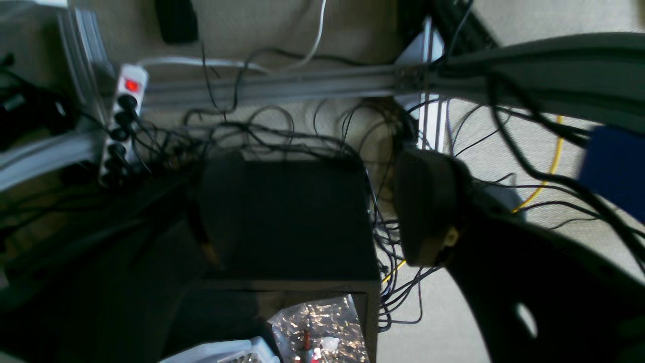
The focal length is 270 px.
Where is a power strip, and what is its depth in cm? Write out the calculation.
Position in the image: (115, 170)
Endpoints: (114, 187), (132, 65)
Size in pixels = sqrt((132 - 114)^2 + (187 - 65)^2) = 123 px
True size: about 29.8 cm
Depth = focal length * true size / size in pixels = 270 * 29.8 / 123 = 65.4 cm
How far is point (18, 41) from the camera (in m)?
0.660
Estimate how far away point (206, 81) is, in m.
0.657
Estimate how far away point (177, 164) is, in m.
0.773
